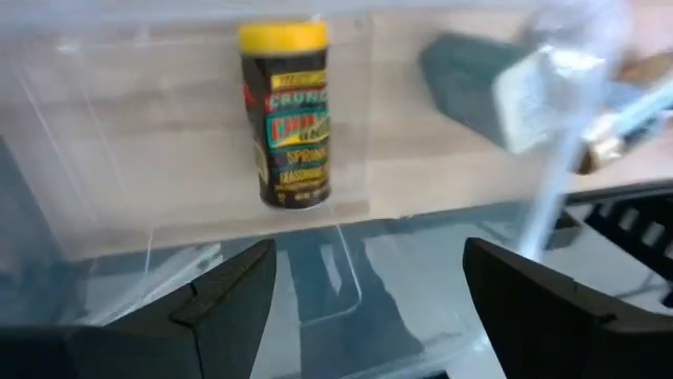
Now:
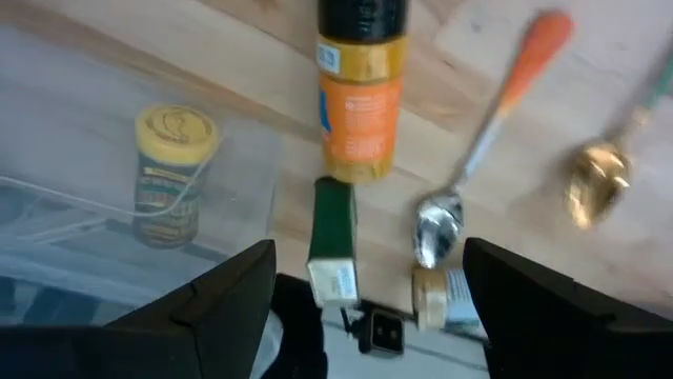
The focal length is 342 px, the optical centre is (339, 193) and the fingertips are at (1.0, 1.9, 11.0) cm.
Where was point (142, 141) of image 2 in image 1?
[258, 37]
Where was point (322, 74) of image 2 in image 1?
out of view
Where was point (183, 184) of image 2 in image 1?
[315, 89]
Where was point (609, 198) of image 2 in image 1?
out of view
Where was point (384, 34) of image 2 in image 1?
out of view
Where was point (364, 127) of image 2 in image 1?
out of view
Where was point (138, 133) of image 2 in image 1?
[249, 37]
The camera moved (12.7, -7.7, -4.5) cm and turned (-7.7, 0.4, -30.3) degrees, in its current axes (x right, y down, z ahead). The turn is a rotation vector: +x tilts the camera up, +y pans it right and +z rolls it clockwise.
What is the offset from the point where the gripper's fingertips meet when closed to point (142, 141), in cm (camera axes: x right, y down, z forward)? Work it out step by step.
Same point in image 1: (258, 37)
Lens distortion: small
With the camera's turn undone = (258, 37) rotated by (7.7, -0.4, 30.3) degrees = (359, -43)
Parallax in x = 359 − 142 = 217 px
Pixels from centre = 359 − 339 = 20 px
Depth = (focal length × move right − pixels from centre × move ahead) ÷ parallax = (342 × 12.7 − 20 × (-4.5)) ÷ 217 = (4343.4 − (-90)) ÷ 217 = 4433.4 ÷ 217 = 20.4 cm
Right of the camera = (x − centre x) × depth ÷ focal length = (142 − 339) × 20.4 ÷ 342 = -11.8 cm
Down from the camera = (y − centre y) × depth ÷ focal length = (141 − 193) × 20.4 ÷ 342 = -3.1 cm
From the fingertips = (right, down, depth) − fingertips = (-11.8, -3.1, 20.4) − (1.0, 1.9, 11.0) = (-12.8, -5.0, 9.4) cm
If I closed now, would that point be between the fingertips? no
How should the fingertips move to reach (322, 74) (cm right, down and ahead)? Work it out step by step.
Same point in image 1: out of view, so can't triangulate
Depth by eye ≈ 17.6 cm
Right of the camera = (x − centre x) × depth ÷ focal length = (322 − 339) × 17.6 ÷ 342 = -0.9 cm
Down from the camera = (y − centre y) × depth ÷ focal length = (74 − 193) × 17.6 ÷ 342 = -6.1 cm
From the fingertips = (right, down, depth) − fingertips = (-0.9, -6.1, 17.6) − (1.0, 1.9, 11.0) = (-1.9, -8.0, 6.6) cm
If I closed now, would that point be between the fingertips? no
